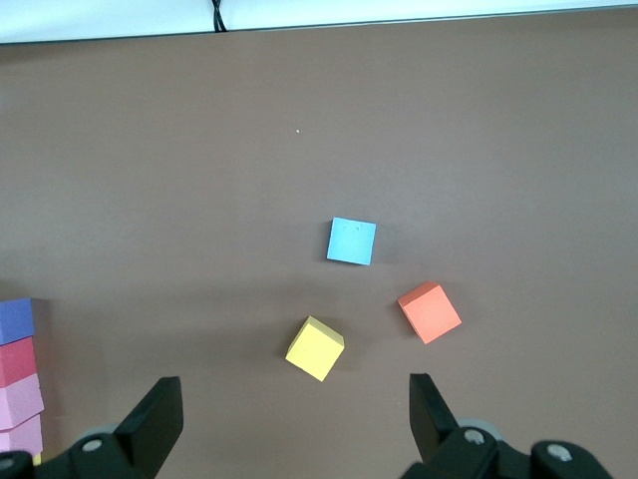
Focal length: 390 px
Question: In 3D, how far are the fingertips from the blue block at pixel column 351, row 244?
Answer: 15.2 inches

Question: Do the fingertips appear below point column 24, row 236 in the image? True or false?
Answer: true

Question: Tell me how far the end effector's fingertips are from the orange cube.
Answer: 16.6 inches

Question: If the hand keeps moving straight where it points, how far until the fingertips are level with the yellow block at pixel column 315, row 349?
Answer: 14.4 inches

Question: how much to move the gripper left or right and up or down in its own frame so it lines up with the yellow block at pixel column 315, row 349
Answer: 0.2 inches right, 5.4 inches down

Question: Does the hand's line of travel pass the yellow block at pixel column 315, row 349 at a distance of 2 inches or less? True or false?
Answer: false

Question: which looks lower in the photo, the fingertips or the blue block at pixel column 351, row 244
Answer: the fingertips

